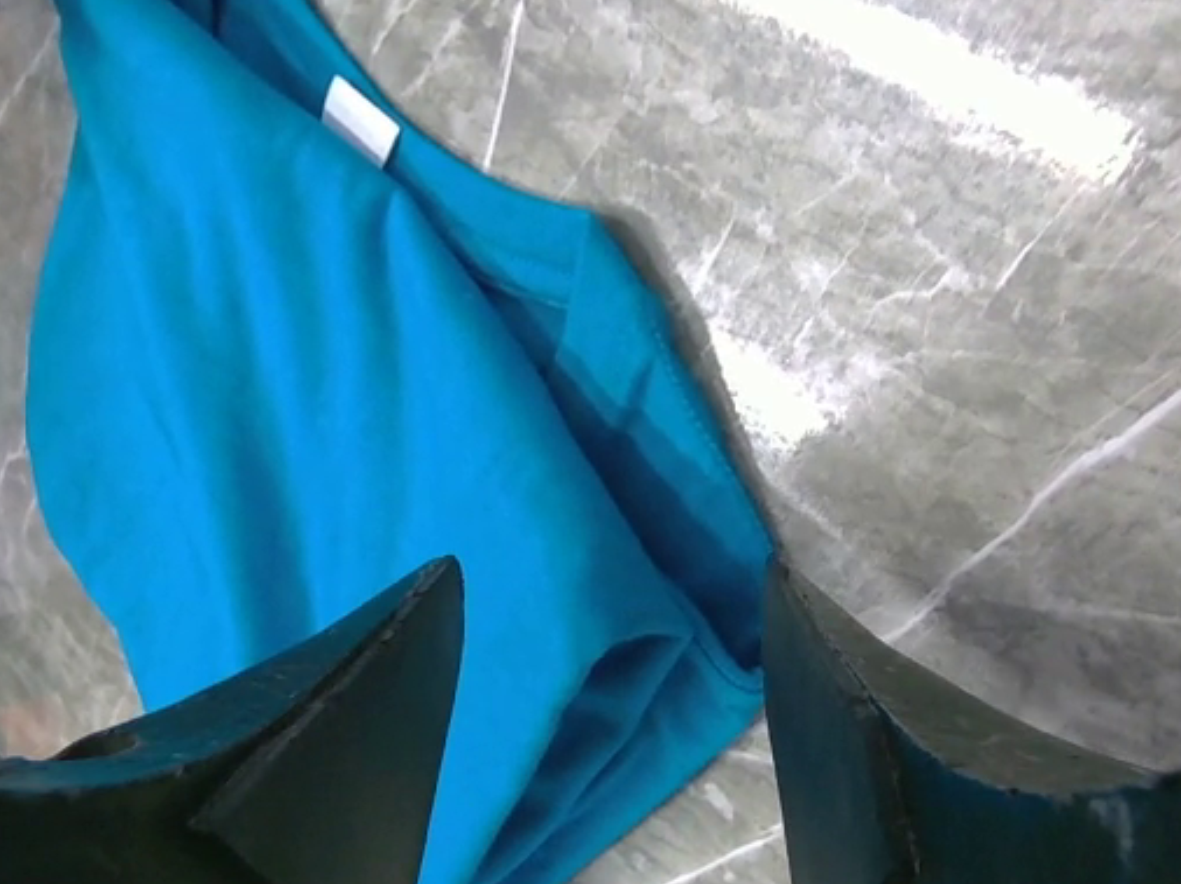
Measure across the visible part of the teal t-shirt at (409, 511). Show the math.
Real span ≈ 26.1 cm
Edges: (61, 26), (634, 824)
Span in pixels = √((634 - 61)² + (824 - 26)²) = 982 px
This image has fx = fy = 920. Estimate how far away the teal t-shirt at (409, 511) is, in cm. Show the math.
Depth = focal length × real span / span in pixels = 920 × 26.1 / 982 = 24.5 cm
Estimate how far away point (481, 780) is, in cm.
19.9
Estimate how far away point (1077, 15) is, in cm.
13.4
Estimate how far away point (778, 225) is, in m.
0.170
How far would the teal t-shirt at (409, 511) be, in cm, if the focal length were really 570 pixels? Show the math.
Depth = focal length × real span / span in pixels = 570 × 26.1 / 982 = 15.1 cm
